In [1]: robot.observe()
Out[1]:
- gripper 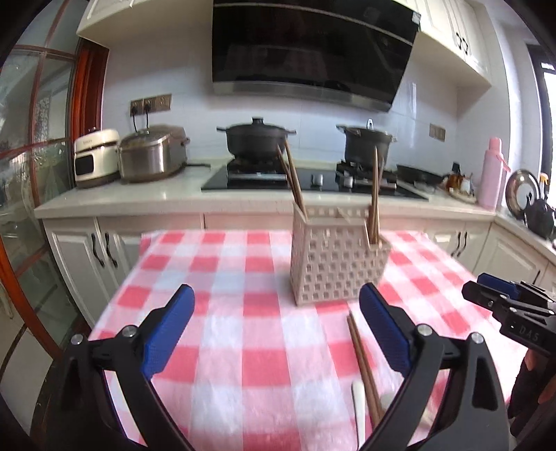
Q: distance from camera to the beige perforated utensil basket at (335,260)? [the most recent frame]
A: Roughly 289 millimeters from the viewpoint.
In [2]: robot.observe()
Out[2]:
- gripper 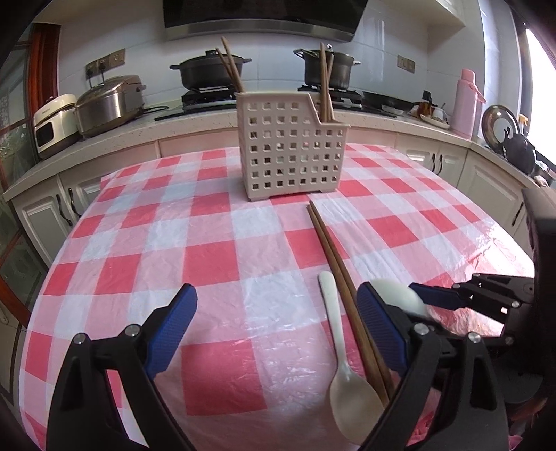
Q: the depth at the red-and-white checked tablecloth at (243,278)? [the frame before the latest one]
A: About 387 millimeters.
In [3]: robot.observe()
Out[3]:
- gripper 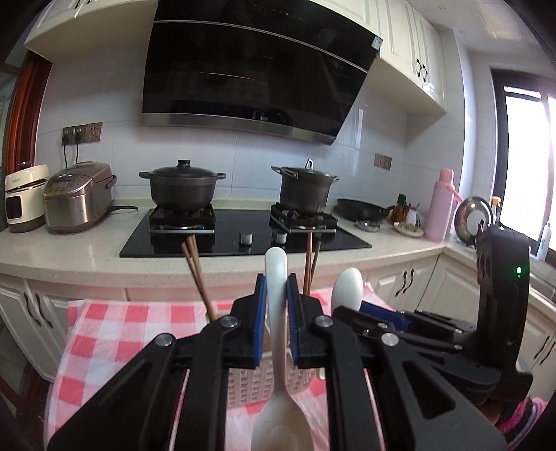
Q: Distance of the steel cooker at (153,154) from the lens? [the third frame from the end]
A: About 646 millimeters.
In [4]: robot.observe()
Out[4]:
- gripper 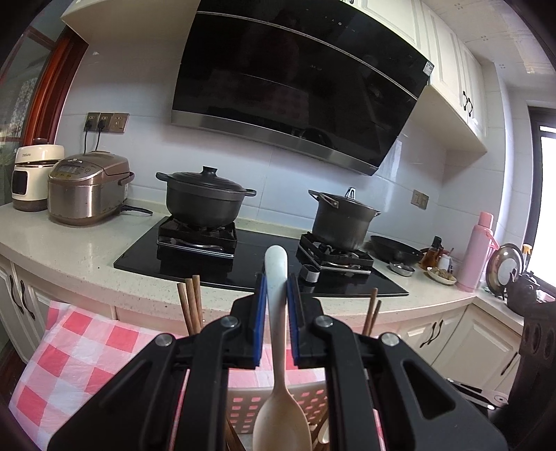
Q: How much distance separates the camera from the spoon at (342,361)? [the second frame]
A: Maybe 129 millimeters.
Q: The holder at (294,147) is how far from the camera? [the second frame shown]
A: 266 millimeters, roughly.
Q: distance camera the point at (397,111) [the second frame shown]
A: 766 millimeters from the camera.
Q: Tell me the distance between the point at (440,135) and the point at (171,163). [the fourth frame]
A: approx 1534 millimeters
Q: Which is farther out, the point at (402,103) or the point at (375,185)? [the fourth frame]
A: That's the point at (375,185).
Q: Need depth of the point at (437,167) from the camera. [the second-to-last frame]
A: 1093 millimeters or so.
